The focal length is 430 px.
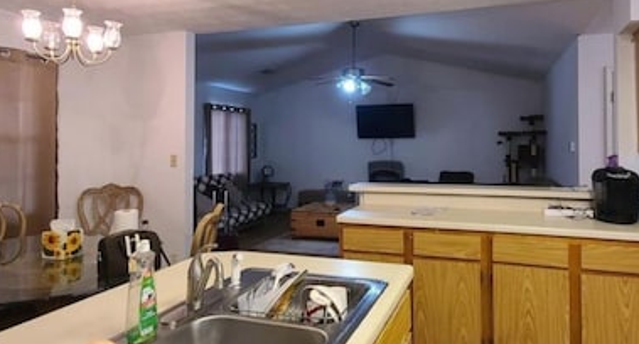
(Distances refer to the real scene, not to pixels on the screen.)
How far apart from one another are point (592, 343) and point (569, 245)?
0.51 metres

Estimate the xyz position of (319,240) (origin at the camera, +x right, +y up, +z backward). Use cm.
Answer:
(2, -92, -615)

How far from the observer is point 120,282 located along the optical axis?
2104mm

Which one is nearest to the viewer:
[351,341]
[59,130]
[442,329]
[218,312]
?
[351,341]

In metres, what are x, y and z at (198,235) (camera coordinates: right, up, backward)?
(-0.73, -0.37, -2.73)

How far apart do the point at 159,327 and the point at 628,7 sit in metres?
2.83

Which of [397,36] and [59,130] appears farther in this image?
[397,36]

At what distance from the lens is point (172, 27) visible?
3745mm

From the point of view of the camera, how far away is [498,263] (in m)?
2.42

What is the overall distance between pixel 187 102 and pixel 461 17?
302cm

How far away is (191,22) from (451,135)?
5.51 meters

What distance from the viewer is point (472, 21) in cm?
459

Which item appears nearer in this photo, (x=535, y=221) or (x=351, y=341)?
(x=351, y=341)

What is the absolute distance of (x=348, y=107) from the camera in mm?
8485

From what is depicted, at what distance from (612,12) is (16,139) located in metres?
4.55

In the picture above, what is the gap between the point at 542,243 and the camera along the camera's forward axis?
2.32 m

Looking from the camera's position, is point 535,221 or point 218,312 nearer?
point 218,312

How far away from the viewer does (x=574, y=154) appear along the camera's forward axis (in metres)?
4.51

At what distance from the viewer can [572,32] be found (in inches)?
159

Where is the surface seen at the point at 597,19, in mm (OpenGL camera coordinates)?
(2417, 1324, -3520)

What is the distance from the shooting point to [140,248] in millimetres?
1153

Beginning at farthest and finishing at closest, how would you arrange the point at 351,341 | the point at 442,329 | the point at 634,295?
the point at 442,329 > the point at 634,295 > the point at 351,341

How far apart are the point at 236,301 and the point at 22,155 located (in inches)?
117
